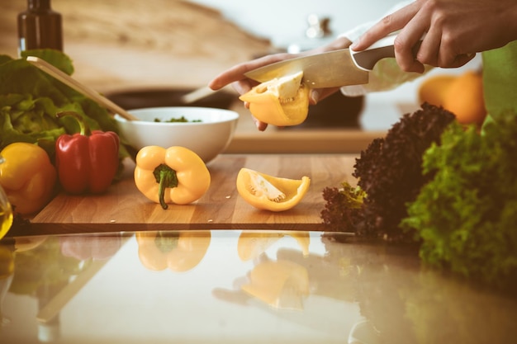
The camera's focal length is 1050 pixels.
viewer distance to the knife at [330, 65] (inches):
53.5
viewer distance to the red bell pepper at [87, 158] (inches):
54.3
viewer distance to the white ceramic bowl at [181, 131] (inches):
58.5
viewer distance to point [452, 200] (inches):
40.8
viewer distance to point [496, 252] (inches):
39.8
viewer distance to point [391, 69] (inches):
64.6
